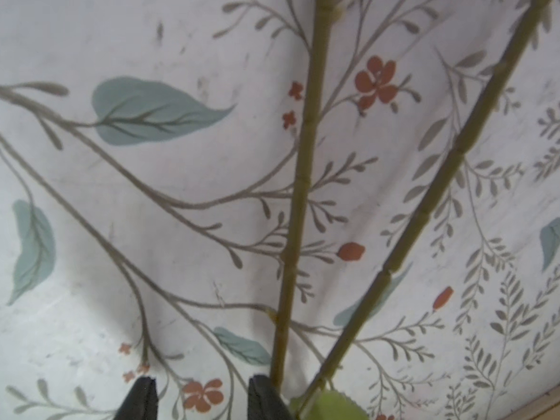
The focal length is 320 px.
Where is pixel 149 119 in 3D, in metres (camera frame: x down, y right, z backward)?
(-0.021, -0.031, -0.072)

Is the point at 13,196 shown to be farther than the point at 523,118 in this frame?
No

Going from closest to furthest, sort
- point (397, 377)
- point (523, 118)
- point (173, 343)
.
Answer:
point (173, 343) < point (523, 118) < point (397, 377)

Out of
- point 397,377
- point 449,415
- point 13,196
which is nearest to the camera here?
point 13,196

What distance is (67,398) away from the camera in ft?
0.282

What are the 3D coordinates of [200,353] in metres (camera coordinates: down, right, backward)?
(0.043, -0.026, -0.098)

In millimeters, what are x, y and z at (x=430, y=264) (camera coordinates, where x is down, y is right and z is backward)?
(18, 51, -129)

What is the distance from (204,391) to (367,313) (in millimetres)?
63

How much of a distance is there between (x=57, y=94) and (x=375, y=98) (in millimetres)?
82

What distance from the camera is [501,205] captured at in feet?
0.435

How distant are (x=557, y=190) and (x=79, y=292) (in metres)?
0.167

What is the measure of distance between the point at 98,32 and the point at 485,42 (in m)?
0.104

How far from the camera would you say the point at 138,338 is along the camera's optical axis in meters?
0.089

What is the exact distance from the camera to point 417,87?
0.101 meters

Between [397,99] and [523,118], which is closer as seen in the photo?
[397,99]

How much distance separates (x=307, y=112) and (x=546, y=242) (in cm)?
11.8

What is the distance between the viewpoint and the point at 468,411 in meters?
0.173

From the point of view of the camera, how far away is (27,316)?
0.074 metres

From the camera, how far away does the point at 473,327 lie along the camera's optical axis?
6.02 inches

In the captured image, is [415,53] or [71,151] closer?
[71,151]

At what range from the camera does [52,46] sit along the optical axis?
59 mm

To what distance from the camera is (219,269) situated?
0.092 meters

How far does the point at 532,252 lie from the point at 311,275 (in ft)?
0.317
